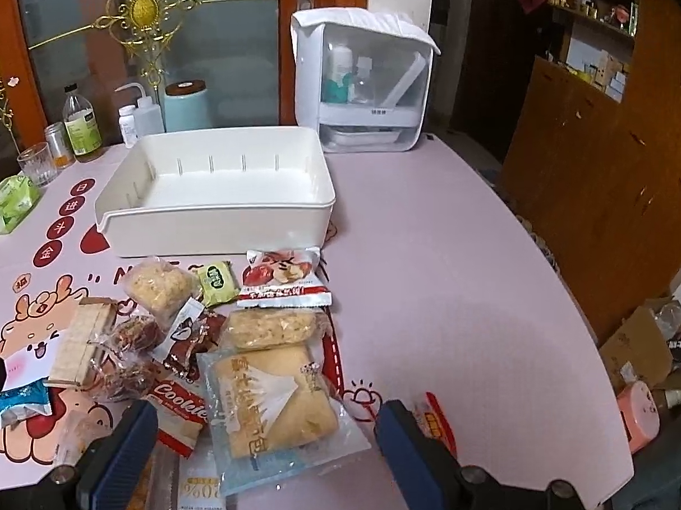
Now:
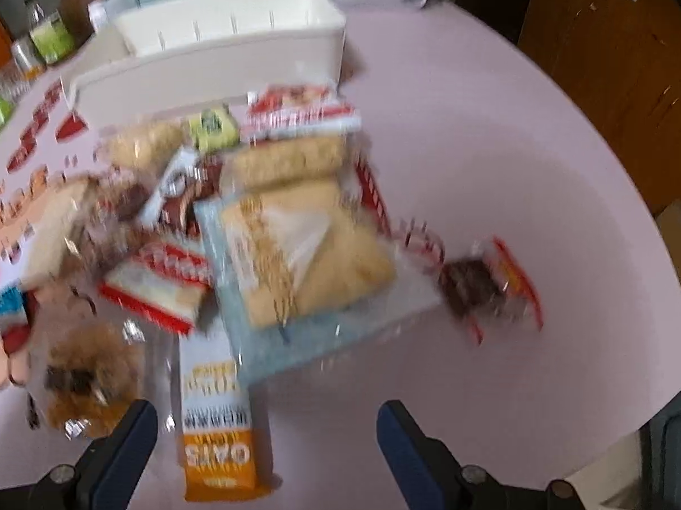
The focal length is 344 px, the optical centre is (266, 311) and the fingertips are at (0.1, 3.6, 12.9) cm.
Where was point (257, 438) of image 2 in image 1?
out of view
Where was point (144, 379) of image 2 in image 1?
[152, 481]
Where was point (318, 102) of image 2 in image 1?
[301, 278]
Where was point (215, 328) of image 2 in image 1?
[206, 454]
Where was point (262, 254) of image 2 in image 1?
[244, 404]
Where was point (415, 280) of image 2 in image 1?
[353, 432]
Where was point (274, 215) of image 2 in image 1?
[255, 375]
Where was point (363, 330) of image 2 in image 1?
[309, 465]
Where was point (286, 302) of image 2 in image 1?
[257, 442]
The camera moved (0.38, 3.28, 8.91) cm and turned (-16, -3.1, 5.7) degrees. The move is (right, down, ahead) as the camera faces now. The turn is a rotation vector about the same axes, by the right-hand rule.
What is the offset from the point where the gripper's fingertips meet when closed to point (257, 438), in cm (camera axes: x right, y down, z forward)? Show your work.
In image 1: out of view, so can't triangulate
Depth by eye ≈ 19.3 cm
Right of the camera ≈ -0.5 cm
Down from the camera ≈ 7.5 cm
Offset = (right, down, depth) - fingertips = (-0.5, 7.5, 19.3) - (0.1, 3.6, 12.9) = (-0.6, 3.9, 6.4) cm
If I closed now, would that point be between the fingertips? no
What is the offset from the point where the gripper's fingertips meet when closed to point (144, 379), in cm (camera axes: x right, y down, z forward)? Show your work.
In image 1: (152, 481)
Lens distortion: too large to triangulate
Depth by eye ≈ 18.7 cm
Right of the camera ≈ -7.0 cm
Down from the camera ≈ 3.9 cm
Offset = (right, down, depth) - fingertips = (-7.0, 3.9, 18.7) - (0.1, 3.6, 12.9) = (-7.1, 0.3, 5.8) cm
If I closed now, would that point be between the fingertips? no
